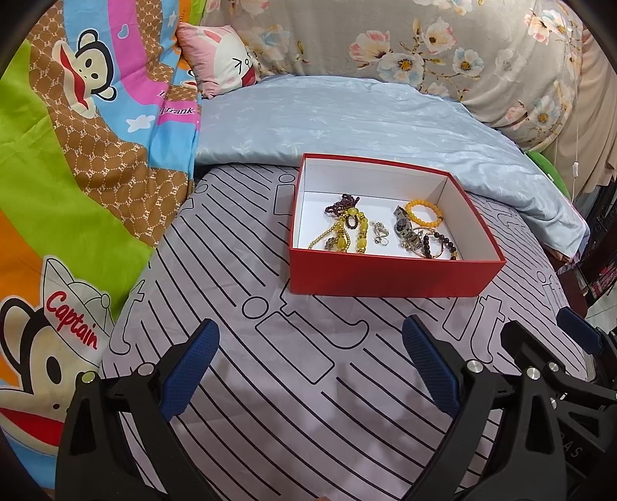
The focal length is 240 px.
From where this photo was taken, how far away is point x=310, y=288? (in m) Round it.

0.23 metres.

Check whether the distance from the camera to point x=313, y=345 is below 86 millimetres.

No.

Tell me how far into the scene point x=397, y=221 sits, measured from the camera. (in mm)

306 millimetres.

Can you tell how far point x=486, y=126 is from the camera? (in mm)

806 millimetres.

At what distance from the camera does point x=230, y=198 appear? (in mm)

336 millimetres.

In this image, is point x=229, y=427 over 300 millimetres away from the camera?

No.

